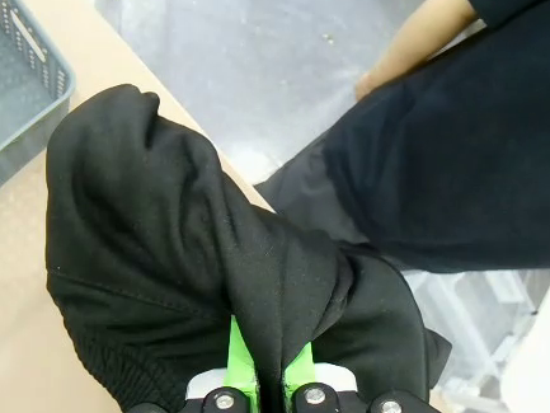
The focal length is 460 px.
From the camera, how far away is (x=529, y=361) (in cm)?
76.8

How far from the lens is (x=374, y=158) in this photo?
24.33 inches

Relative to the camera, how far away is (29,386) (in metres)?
0.460

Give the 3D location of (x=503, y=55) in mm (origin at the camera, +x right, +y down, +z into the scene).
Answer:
(232, -157, 417)

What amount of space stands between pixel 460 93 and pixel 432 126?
0.181 feet

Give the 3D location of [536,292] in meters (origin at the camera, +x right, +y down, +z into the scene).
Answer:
(1.259, 0.408, 1.956)

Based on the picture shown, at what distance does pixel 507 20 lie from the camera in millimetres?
420

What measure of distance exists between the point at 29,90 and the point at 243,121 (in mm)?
1114

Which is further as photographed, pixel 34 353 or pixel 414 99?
pixel 414 99

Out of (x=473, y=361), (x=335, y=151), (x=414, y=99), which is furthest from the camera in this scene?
(x=473, y=361)

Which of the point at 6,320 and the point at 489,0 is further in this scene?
the point at 6,320

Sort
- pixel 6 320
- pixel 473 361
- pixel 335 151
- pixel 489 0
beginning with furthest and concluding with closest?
pixel 473 361
pixel 335 151
pixel 6 320
pixel 489 0

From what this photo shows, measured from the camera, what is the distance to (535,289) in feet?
6.422

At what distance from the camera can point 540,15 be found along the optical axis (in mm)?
372

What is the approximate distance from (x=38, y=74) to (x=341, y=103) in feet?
4.559

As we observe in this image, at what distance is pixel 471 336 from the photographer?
1676mm

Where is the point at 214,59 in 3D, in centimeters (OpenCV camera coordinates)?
(-21.9, -52.5, 158.6)

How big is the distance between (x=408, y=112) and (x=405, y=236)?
17.3 cm

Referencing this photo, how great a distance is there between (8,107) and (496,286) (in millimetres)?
1968

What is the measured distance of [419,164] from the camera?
54.2cm

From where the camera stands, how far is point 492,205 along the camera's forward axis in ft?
1.536

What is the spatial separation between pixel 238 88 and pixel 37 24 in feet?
4.017

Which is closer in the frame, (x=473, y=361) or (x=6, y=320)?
(x=6, y=320)
